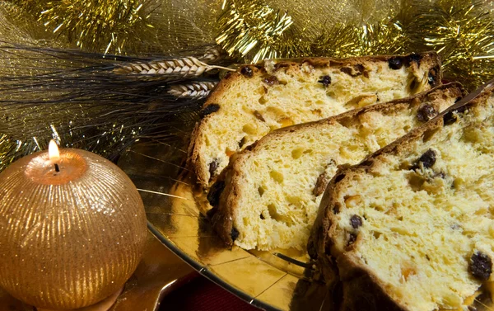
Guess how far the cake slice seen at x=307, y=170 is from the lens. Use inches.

15.3

